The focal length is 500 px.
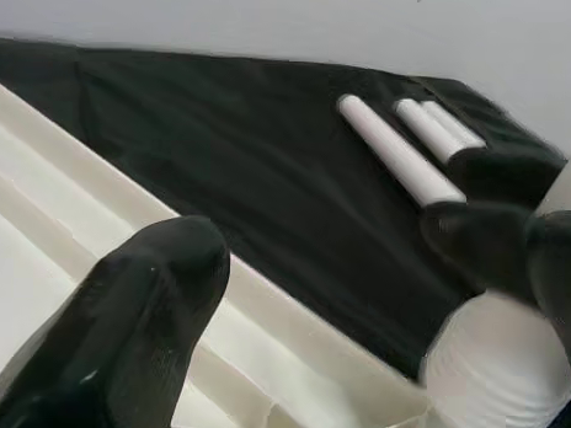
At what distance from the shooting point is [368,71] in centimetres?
64.2

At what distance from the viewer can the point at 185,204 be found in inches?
13.32

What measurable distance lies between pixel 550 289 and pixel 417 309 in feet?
0.759

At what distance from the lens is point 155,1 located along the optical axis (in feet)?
1.627

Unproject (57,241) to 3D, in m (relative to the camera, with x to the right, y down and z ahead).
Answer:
(-0.118, 0.014, 0.272)

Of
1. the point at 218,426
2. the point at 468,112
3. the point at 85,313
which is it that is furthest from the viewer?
the point at 468,112

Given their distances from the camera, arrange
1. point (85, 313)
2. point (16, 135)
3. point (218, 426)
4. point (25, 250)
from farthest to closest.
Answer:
point (16, 135) → point (25, 250) → point (218, 426) → point (85, 313)

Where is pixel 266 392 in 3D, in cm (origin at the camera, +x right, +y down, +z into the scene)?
(-0.8, 7.8, 22.1)

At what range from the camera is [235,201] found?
35.7 centimetres

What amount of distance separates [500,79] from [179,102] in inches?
22.66

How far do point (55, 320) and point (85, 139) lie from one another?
32.4 centimetres

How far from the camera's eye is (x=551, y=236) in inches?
3.42

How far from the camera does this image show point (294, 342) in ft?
0.814

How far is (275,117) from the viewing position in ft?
1.552

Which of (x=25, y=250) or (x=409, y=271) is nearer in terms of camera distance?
(x=25, y=250)

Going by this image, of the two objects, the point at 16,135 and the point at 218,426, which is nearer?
the point at 218,426

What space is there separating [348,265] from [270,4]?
1.142 feet

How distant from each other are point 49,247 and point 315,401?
0.518 feet

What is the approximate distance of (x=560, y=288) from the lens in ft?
0.276

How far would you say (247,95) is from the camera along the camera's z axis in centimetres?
49.2

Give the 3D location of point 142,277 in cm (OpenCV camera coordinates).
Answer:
(-2.0, 0.9, 7.1)

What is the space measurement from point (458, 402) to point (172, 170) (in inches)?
10.11

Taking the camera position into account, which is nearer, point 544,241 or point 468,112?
point 544,241
